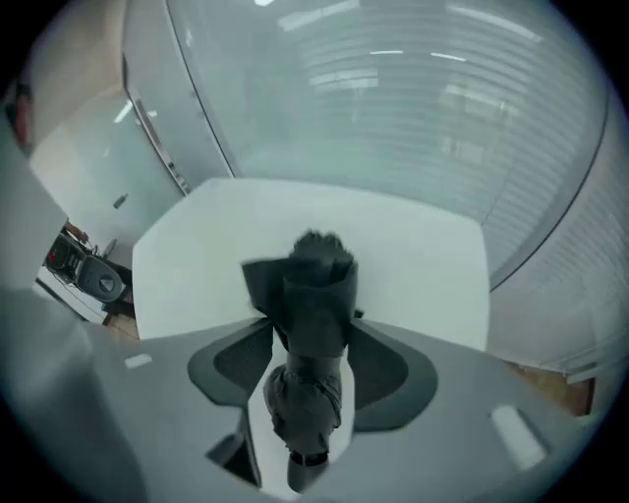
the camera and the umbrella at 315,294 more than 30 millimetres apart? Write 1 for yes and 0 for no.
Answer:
1
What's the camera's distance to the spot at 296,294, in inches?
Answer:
About 2.9 inches.
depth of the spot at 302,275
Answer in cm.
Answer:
7.8 centimetres.
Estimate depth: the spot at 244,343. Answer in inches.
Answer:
Roughly 2.3 inches from the viewpoint.
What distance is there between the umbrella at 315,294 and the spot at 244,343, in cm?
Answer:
roughly 4.2 centimetres
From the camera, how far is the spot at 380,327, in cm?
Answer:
Roughly 6.9 centimetres from the viewpoint.
